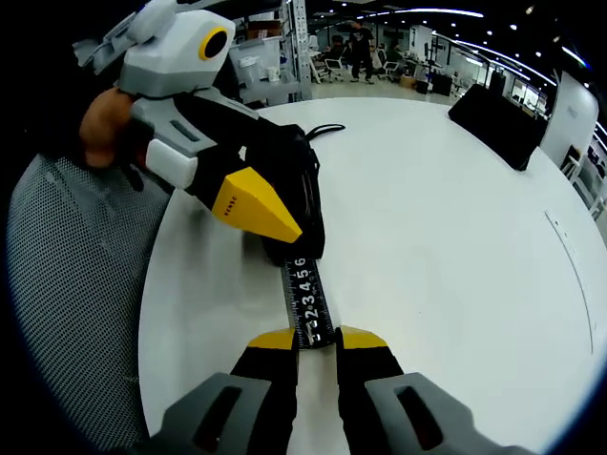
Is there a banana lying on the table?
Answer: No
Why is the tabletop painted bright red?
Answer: It isn't red; it's white.
What's the z-distance of the point at [296, 205] from the camera?
Answer: About 4.8 inches.
Range to the spot at [397, 353]?
Answer: About 4.2 inches.
Depth-wise, which is further back, the spot at [200, 217] or the numbered blade at [304, 291]?
Answer: The spot at [200, 217].
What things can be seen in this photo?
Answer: Grippers, a numbered black strip, a table, a person, chairs, ceiling lights
